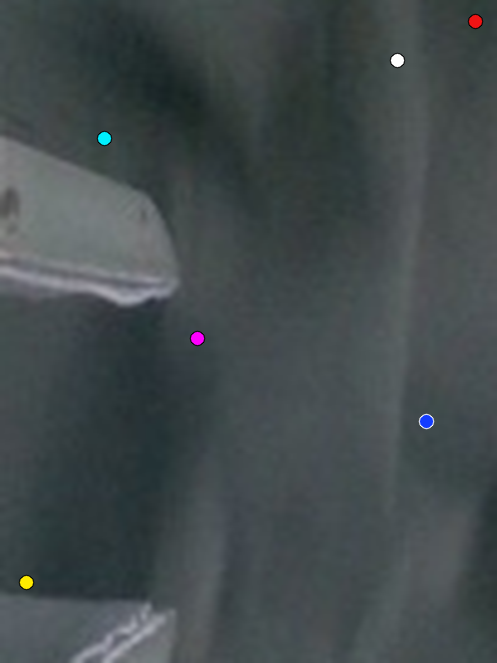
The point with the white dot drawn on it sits 18.2 cm from the camera.
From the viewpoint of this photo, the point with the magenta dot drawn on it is 16.4 cm away.
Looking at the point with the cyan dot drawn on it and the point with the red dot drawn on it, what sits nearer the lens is the point with the cyan dot drawn on it.
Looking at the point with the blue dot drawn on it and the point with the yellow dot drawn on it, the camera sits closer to the point with the yellow dot drawn on it.
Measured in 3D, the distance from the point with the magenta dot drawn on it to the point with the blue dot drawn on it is 4.9 cm.
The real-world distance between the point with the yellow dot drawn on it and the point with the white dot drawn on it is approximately 10.5 cm.
